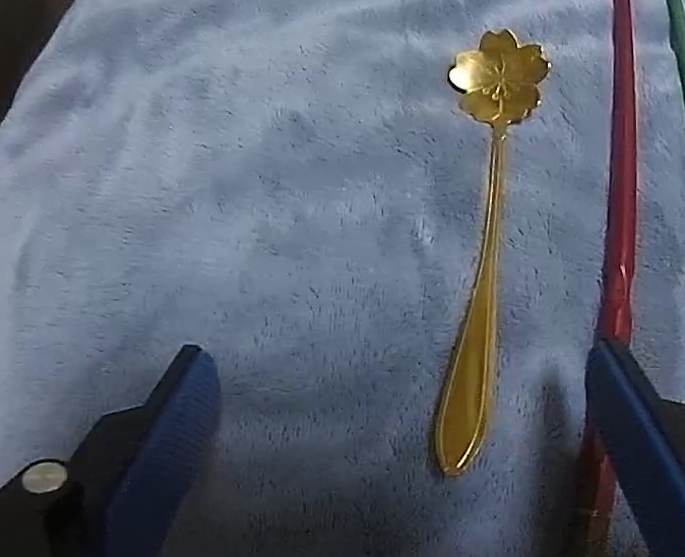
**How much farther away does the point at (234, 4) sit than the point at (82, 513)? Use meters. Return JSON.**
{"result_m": 0.11}

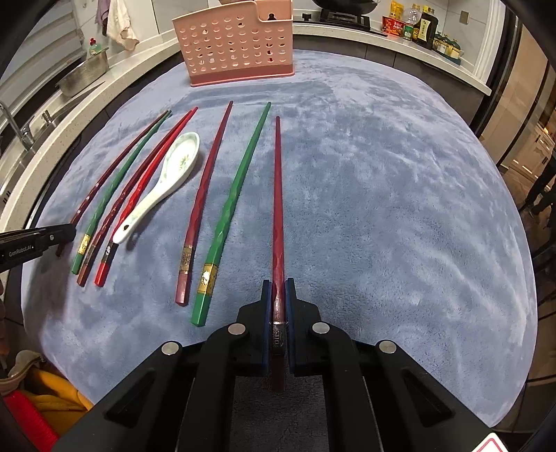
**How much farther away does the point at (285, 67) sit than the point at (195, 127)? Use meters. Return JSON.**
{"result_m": 0.06}

